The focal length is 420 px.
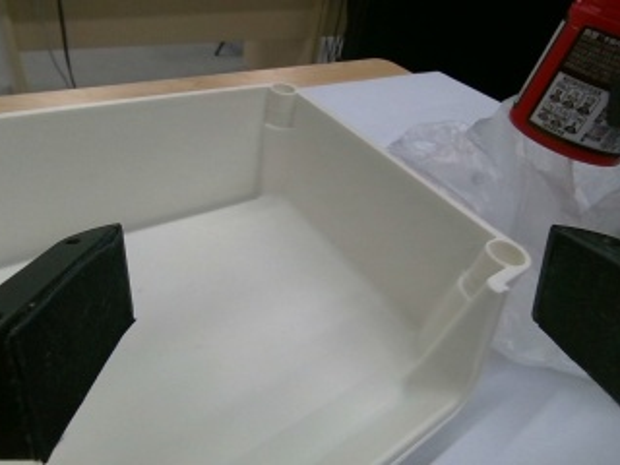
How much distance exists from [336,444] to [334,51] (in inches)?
75.85

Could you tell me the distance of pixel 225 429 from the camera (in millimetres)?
185

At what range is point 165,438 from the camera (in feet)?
0.58

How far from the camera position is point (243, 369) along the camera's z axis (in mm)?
208

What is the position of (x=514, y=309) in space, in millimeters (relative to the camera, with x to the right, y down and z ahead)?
(123, 46, 259)

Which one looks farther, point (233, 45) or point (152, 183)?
point (233, 45)

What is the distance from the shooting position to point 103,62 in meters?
2.10

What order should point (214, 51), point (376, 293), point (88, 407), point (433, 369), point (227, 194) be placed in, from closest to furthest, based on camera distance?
point (88, 407), point (433, 369), point (376, 293), point (227, 194), point (214, 51)

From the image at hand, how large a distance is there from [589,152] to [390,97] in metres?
0.32

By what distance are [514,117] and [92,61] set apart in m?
2.39

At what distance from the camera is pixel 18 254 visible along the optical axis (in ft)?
0.75

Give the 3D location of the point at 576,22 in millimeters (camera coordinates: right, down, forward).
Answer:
(126, -100, 205)

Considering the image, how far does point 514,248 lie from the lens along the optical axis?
0.19 m

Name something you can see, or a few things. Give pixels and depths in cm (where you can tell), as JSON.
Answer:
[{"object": "bag", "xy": [557, 194]}, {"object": "tub", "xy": [605, 88], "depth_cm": 20.5}, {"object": "bin", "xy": [285, 291], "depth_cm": 25.0}]

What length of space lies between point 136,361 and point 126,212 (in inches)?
3.89

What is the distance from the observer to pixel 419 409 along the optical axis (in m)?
0.20

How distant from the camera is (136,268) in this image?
243 mm

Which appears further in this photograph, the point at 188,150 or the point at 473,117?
the point at 473,117
